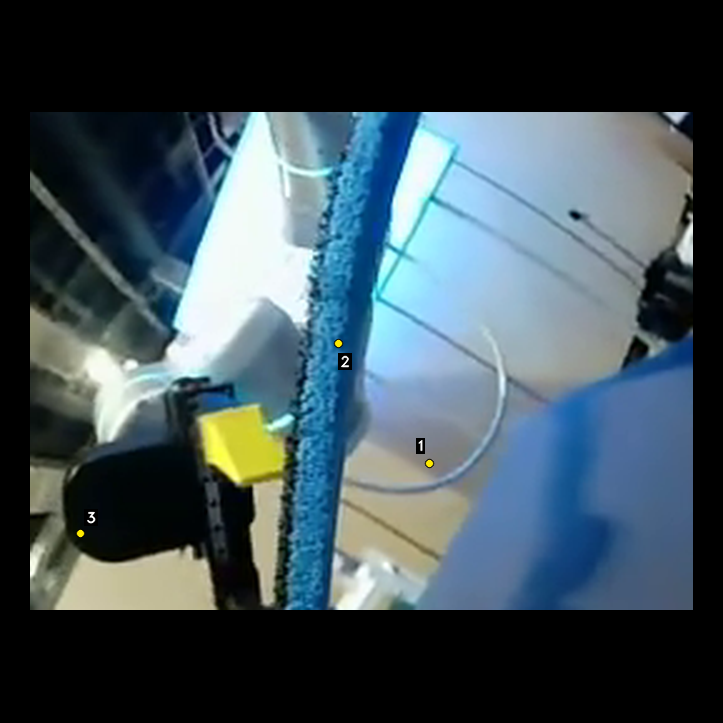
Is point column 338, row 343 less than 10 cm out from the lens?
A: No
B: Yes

B

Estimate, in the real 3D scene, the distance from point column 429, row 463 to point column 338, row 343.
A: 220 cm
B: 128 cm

A

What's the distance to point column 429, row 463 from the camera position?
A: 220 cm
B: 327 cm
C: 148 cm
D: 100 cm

A

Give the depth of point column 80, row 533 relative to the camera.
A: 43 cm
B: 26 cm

B

